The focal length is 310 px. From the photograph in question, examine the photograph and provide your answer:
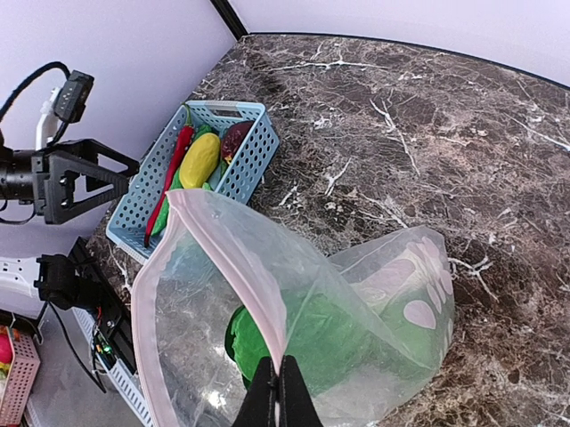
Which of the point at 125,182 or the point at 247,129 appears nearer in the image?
the point at 125,182

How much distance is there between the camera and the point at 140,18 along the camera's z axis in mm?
572

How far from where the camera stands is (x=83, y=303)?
479 millimetres

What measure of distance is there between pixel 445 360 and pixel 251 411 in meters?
0.314

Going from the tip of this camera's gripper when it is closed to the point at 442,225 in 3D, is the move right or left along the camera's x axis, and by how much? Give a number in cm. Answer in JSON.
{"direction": "right", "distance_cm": 20.8}

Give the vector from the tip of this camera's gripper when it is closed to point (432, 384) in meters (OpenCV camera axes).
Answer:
(0.173, 0.139, 0.180)

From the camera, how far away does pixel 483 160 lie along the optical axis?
0.353 metres

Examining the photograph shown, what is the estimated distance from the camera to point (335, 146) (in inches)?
18.26

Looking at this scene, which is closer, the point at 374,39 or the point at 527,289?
the point at 527,289

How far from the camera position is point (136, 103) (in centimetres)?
66.1

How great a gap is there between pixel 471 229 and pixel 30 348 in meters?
0.958

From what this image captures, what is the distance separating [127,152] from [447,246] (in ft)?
2.331

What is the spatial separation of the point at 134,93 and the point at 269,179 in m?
0.437

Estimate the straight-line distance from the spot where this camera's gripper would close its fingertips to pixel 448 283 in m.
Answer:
0.283

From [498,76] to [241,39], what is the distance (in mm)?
644

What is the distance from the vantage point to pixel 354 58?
0.535 metres

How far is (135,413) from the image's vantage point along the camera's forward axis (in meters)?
0.397

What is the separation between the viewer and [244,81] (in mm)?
642

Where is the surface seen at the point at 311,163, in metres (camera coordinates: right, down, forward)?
(0.053, -0.079, 0.469)

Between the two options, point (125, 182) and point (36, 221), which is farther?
point (36, 221)

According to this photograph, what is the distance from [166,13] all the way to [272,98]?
0.383 m

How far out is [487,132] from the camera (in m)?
0.364

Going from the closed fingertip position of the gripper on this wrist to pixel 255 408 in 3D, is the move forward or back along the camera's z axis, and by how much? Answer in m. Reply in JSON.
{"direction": "back", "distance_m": 0.030}

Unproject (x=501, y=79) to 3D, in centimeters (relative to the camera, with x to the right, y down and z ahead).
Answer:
(38.1, -22.8, 38.5)

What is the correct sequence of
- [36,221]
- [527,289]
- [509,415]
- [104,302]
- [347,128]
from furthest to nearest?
[36,221] → [104,302] → [347,128] → [527,289] → [509,415]

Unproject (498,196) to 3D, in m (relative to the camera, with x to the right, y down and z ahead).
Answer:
(0.289, -0.024, 0.326)

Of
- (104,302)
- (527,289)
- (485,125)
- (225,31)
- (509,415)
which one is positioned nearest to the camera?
(509,415)
